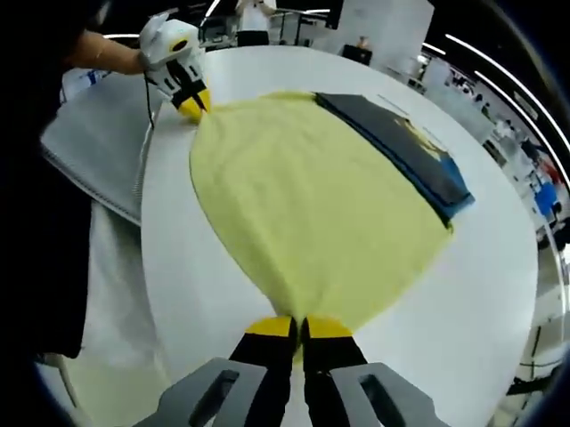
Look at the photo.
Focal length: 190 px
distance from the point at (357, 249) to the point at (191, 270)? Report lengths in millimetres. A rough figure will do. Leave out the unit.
136
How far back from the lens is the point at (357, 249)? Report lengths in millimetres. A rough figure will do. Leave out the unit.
148
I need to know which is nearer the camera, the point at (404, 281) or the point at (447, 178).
point at (404, 281)
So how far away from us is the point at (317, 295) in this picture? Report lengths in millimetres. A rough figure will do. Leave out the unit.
127
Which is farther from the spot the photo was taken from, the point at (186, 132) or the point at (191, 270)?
point at (186, 132)
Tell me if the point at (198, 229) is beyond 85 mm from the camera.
Yes.
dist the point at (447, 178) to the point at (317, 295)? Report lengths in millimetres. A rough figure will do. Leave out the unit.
282
